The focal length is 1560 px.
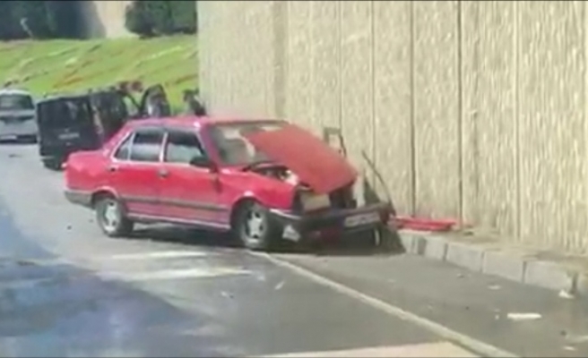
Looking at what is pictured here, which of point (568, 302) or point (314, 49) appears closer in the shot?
point (568, 302)

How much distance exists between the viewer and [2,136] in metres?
14.9

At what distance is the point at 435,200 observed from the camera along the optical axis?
16734 millimetres

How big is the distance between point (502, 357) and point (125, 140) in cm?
870

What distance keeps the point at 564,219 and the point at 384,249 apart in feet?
8.99

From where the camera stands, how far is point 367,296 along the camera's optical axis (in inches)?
500

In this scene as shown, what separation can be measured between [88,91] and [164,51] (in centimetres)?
321

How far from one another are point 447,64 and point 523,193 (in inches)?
81.6

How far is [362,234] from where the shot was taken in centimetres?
1662

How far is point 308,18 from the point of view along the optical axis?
67.8 ft

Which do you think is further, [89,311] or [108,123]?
[108,123]

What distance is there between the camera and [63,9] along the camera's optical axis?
24.6 m

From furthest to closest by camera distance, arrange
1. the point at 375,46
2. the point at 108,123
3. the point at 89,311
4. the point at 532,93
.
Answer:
1. the point at 108,123
2. the point at 375,46
3. the point at 532,93
4. the point at 89,311

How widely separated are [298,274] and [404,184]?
344 cm

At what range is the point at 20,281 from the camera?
14094mm

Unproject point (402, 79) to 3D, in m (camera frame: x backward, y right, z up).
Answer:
(-17.50, 1.21, 1.12)

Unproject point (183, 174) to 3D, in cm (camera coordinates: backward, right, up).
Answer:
(-1686, -120, 4)

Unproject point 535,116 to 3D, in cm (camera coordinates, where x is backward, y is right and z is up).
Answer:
(-1458, 226, 58)

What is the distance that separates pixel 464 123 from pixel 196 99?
331 inches

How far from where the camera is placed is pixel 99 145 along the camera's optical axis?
819 inches

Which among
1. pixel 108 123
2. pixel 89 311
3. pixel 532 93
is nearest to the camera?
pixel 89 311

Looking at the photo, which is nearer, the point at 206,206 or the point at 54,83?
the point at 206,206

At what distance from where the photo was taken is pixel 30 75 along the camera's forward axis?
17125 millimetres
